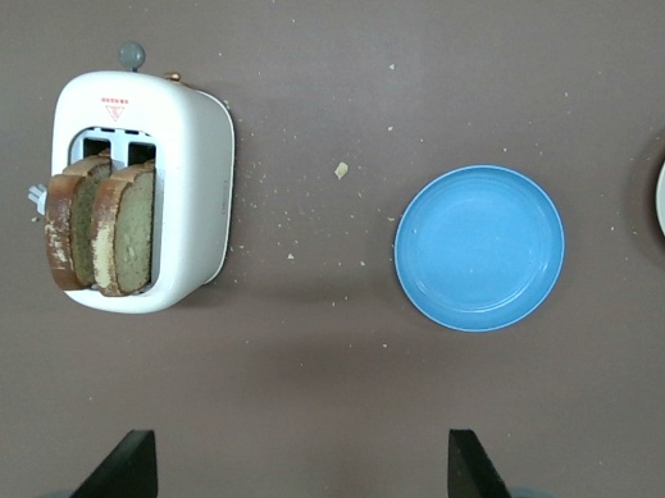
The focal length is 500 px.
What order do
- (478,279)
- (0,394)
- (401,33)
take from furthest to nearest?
(0,394) → (478,279) → (401,33)

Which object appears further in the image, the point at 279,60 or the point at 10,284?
the point at 10,284

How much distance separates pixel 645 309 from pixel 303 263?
0.425m

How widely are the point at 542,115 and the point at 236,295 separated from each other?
42.5cm

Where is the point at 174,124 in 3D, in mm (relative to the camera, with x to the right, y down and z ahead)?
(-139, -110, 439)

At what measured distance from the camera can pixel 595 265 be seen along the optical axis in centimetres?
59.7

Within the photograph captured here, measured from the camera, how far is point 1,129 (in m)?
0.603

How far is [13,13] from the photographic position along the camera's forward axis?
580mm

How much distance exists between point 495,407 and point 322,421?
0.225 m

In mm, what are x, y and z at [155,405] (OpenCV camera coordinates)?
(-236, 208, 658)

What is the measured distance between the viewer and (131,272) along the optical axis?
0.422 m

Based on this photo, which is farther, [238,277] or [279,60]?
[238,277]

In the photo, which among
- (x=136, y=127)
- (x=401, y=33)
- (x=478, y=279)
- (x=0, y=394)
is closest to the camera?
(x=136, y=127)

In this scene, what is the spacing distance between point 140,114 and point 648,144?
0.552 m

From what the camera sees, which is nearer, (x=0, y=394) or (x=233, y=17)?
(x=233, y=17)

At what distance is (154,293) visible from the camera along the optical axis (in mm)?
463

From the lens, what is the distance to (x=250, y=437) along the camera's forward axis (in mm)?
659

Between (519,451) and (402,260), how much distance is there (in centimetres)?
30.2

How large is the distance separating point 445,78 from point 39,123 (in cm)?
48.9

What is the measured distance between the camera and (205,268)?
0.540 metres

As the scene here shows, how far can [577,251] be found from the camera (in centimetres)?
59.5

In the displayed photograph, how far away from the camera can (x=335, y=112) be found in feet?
1.909

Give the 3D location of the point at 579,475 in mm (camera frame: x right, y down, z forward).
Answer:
(325, 299, 644)
